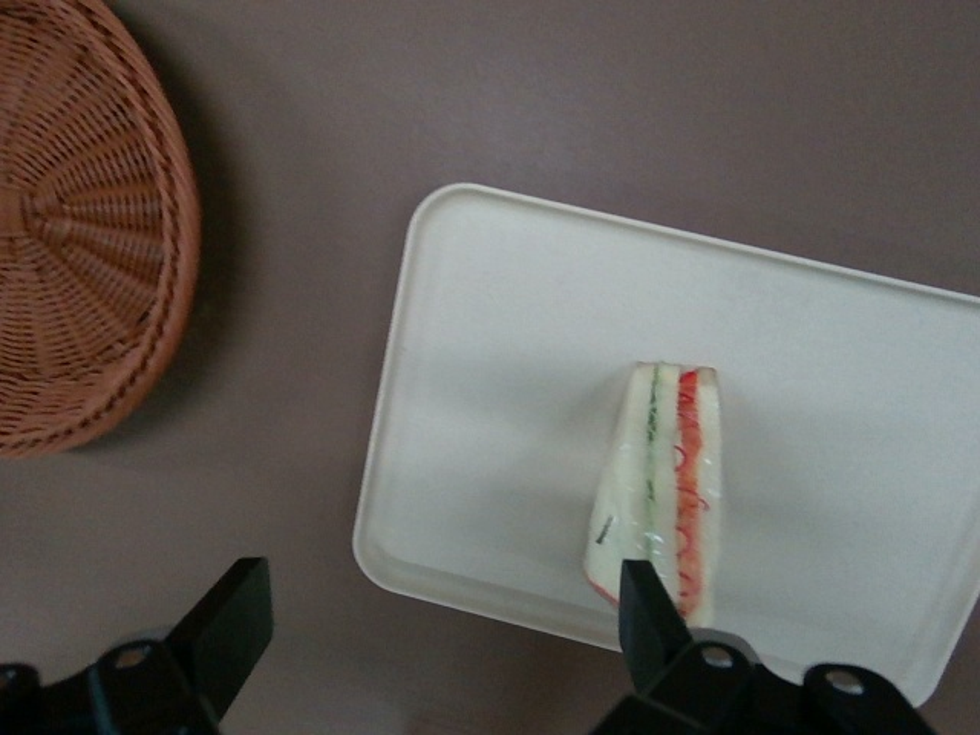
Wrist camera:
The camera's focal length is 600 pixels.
Where's the basket at x=77, y=230 relative to you, gripper frame, all three ways (mm)? Return JSON. Positive means right and down and forward.
Answer:
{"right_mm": -241, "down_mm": -107, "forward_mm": 219}
I'm teleoperating. How do I nudge the gripper in its own frame to get to the tray at x=506, y=385 (mm)? Return JSON. Positive means right and down and forward.
Answer:
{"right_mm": 21, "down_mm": -12, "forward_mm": 208}
Could you estimate how far the sandwich at x=662, y=476 is from the fingertips of the gripper (mm)? Return JSON.
Answer:
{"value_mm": 180}
